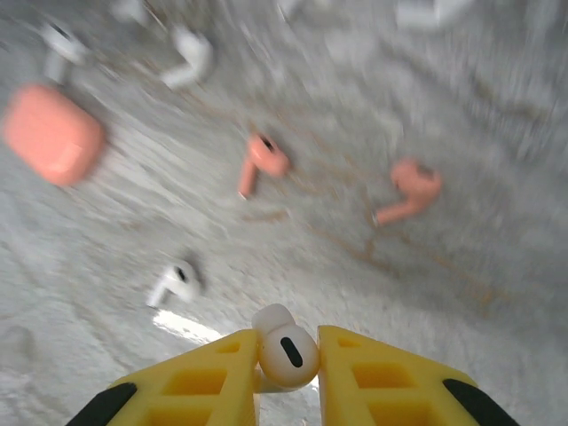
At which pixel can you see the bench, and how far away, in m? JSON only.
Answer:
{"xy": [461, 293], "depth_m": 0.147}

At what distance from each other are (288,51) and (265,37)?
0.015m

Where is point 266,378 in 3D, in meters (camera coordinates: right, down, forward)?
(-0.005, 0.039, 0.082)

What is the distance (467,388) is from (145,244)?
0.171 meters

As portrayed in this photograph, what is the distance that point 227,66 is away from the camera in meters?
0.182

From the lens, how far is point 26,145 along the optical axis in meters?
0.192

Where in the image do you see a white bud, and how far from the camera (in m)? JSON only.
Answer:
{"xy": [177, 280], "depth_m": 0.171}

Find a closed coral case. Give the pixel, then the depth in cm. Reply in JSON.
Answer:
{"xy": [53, 133], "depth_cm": 18.7}

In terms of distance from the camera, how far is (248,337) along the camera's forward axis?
0.084 metres

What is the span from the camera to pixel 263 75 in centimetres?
17.6

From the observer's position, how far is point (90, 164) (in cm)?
19.6

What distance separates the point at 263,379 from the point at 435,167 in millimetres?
115

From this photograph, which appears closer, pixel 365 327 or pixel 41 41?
pixel 365 327

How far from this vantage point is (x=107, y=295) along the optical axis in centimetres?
19.7

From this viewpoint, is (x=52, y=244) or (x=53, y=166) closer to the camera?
(x=53, y=166)

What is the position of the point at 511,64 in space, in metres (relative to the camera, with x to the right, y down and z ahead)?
(0.096, -0.063, 0.146)

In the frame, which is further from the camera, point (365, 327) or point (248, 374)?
point (365, 327)

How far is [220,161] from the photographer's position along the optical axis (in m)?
0.181

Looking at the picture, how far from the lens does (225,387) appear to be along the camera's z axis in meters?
0.063

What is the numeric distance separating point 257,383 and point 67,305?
6.81 inches
